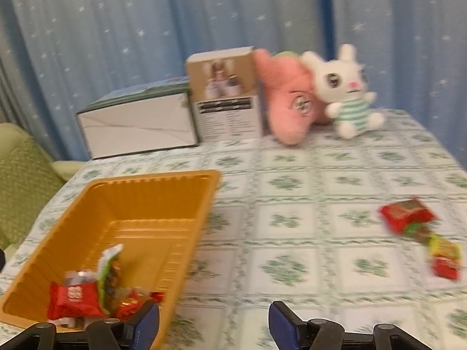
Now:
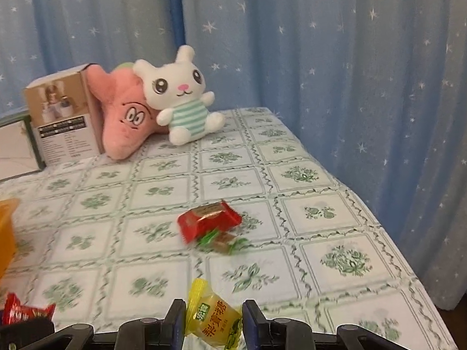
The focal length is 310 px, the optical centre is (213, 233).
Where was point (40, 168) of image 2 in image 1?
[196, 143]
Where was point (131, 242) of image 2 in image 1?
[341, 226]
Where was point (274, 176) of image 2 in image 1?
[440, 181]
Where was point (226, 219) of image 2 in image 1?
[424, 215]
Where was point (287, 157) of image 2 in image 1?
[443, 164]
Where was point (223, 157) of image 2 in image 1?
[390, 156]
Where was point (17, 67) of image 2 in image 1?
[146, 41]
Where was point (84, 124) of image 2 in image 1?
[249, 106]
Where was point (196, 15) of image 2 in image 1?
[346, 14]
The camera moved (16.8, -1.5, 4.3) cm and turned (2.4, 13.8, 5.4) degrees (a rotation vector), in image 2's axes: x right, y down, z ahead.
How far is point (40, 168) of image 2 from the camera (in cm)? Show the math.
Same point in image 1: (196, 143)
Lens distortion: too large to triangulate
Depth ≈ 58.0 cm
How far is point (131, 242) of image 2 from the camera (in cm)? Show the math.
Same point in image 1: (341, 226)
Lens distortion: too large to triangulate
Depth ≈ 36.5 cm
